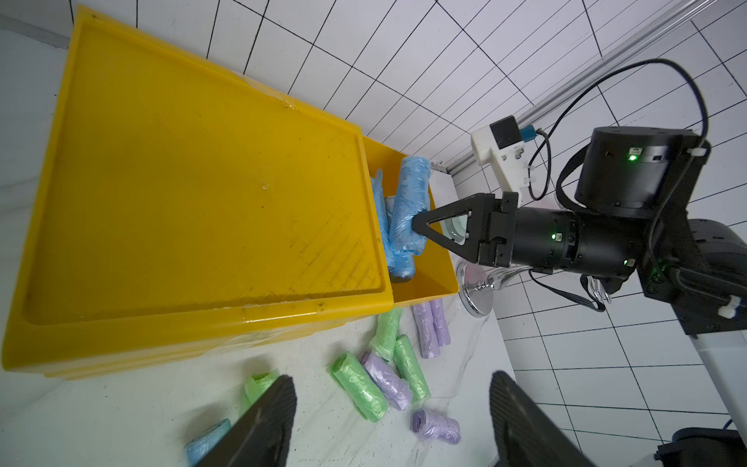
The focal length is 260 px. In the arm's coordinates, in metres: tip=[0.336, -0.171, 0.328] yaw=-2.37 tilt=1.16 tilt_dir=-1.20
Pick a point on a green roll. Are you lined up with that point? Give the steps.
Green roll: at (348, 372)
Going straight down, the gripper lands at: (203, 395)
Gap right in the picture ≈ 0.173 m
Gap up in the picture ≈ 0.029 m
Picture right, in the arm's axes = (cos(yaw), sin(yaw)) = (cos(-2.37), sin(-2.37)) = (-0.717, -0.697)
Picture up, in the arm's axes = (-sin(yaw), cos(yaw)) = (0.697, -0.717)
Move = gap right * picture right + gap up * picture up = 0.173 * (-0.717, -0.697) + 0.029 * (0.697, -0.717) = (-0.104, -0.141) m
Target = tip + move = (0.336, -0.171) + (-0.104, -0.141) = (0.232, -0.312) m
Distance to move = sqrt((-0.104)^2 + (-0.141)^2) = 0.175 m
Lined up (within 0.02 m)? 0.175 >= 0.02, so no
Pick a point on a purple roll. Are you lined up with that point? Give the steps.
Purple roll: at (395, 388)
Going straight down, the gripper lands at: (203, 395)
Gap right in the picture ≈ 0.265 m
Gap up in the picture ≈ 0.011 m
Picture right, in the arm's axes = (cos(yaw), sin(yaw)) = (cos(-2.37), sin(-2.37)) = (-0.717, -0.697)
Picture up, in the arm's axes = (-sin(yaw), cos(yaw)) = (0.697, -0.717)
Move = gap right * picture right + gap up * picture up = 0.265 * (-0.717, -0.697) + 0.011 * (0.697, -0.717) = (-0.182, -0.193) m
Target = tip + move = (0.336, -0.171) + (-0.182, -0.193) = (0.154, -0.364) m
Distance to move = sqrt((-0.182)^2 + (-0.193)^2) = 0.265 m
Lined up (within 0.02 m)? 0.265 >= 0.02, so no
